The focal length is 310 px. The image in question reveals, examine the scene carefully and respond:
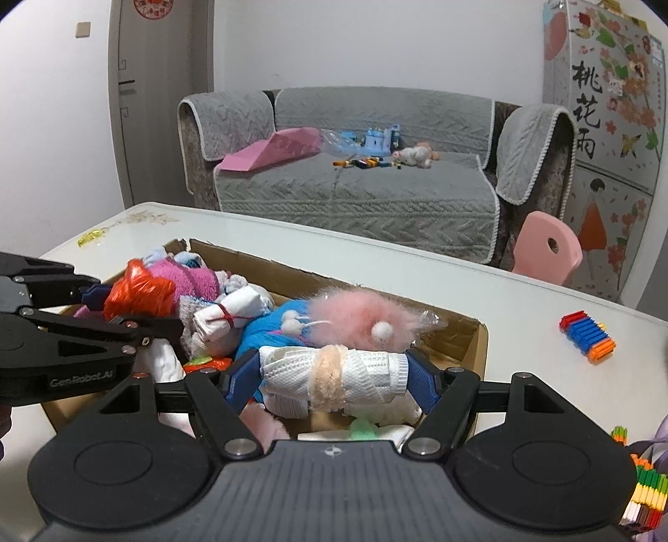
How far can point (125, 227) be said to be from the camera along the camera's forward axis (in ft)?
1.632

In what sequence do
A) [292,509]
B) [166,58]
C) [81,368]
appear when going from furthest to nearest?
1. [166,58]
2. [81,368]
3. [292,509]

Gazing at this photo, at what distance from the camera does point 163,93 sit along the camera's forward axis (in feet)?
4.666

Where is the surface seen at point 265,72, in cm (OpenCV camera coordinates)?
(-41.7, -130.6, 155.5)

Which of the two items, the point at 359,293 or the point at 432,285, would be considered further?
the point at 432,285

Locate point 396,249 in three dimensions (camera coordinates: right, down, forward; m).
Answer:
(0.084, -0.048, 0.409)

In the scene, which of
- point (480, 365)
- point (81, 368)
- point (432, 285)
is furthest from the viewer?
point (432, 285)

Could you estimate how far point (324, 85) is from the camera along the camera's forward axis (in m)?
1.490

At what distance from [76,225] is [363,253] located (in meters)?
1.518

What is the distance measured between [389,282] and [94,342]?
291mm

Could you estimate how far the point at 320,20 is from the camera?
1269 mm

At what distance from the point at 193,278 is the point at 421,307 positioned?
0.587 feet

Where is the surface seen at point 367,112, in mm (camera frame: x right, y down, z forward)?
(171, -859, 1375)

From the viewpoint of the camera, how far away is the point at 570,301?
0.307m

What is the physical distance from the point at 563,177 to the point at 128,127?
6.627ft

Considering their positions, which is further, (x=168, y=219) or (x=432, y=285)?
(x=168, y=219)

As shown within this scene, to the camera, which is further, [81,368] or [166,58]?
[166,58]

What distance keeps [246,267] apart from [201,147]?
116.2cm

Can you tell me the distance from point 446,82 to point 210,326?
5.304ft

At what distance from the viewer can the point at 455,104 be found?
3.935 ft

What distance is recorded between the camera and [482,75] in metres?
1.148

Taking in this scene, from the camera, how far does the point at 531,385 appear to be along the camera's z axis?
7.8 cm

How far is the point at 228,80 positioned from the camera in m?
1.660
